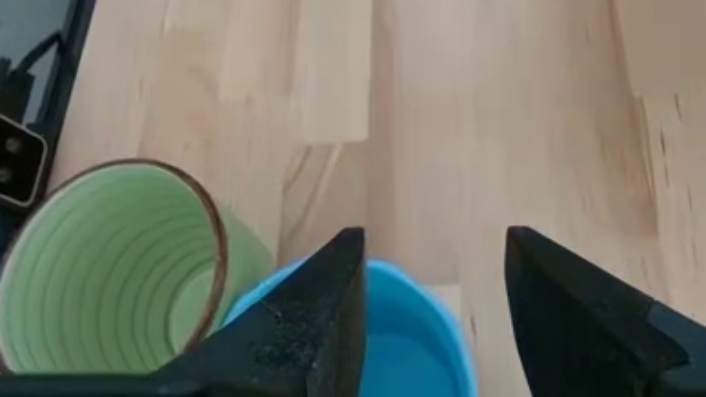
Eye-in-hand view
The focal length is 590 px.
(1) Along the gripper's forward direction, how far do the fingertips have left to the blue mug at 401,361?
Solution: 122 mm.
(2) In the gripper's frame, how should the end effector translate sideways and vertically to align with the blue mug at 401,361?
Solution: 5 mm to the left, 130 mm down.
